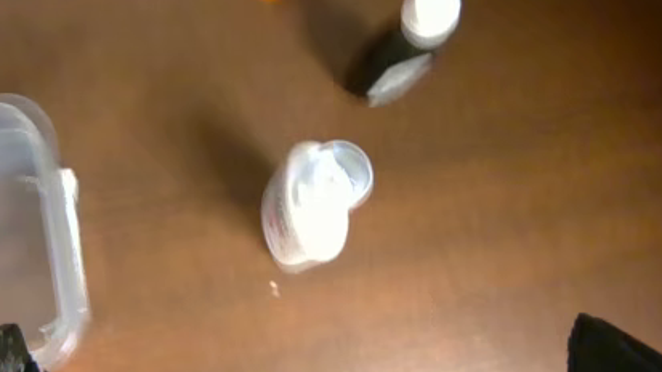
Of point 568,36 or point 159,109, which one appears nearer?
point 159,109

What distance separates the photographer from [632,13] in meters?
0.498

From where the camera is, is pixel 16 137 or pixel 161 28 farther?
pixel 161 28

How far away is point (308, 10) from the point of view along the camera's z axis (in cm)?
41.1

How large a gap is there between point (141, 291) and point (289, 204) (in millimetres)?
133

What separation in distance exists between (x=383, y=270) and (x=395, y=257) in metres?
0.013

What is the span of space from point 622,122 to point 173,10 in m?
0.385

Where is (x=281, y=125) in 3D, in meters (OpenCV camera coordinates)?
(-0.038, -0.045, 0.383)

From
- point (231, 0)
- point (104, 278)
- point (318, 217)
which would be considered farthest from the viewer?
point (231, 0)

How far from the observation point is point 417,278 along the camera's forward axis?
38.6cm

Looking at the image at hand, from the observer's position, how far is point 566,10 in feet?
1.574

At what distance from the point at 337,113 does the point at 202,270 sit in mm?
153

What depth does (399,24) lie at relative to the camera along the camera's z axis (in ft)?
1.070

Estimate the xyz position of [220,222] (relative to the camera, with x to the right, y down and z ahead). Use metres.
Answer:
(-0.077, 0.025, 0.356)

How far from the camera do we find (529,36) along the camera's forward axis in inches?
18.18

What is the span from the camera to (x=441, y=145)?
0.415 meters

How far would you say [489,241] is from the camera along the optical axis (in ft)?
1.338

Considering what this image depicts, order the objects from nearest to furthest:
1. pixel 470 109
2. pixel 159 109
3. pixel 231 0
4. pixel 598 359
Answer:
pixel 598 359 → pixel 159 109 → pixel 231 0 → pixel 470 109

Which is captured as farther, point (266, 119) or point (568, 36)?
point (568, 36)

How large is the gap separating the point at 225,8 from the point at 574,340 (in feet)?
1.189

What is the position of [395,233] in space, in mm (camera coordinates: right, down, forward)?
(46, 34, 388)

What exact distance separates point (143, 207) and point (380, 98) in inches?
7.66

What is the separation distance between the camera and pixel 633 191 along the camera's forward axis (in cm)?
45.2
